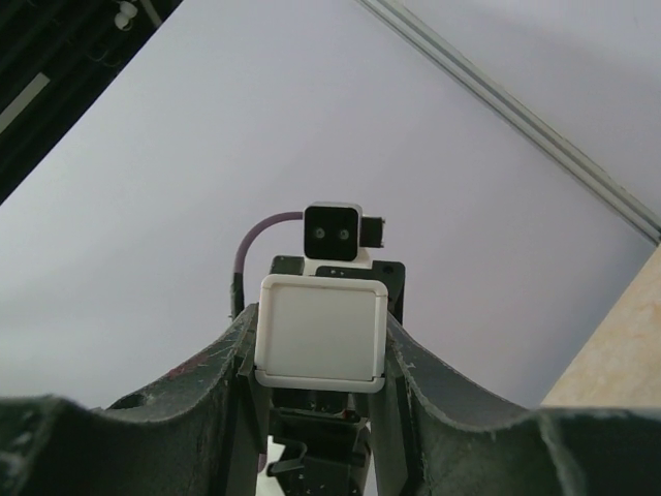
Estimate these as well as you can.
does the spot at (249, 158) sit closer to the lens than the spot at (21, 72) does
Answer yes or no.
yes
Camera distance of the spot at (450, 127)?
81.1 cm
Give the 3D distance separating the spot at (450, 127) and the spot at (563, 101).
18.5 cm
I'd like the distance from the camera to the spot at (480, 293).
79.9 cm
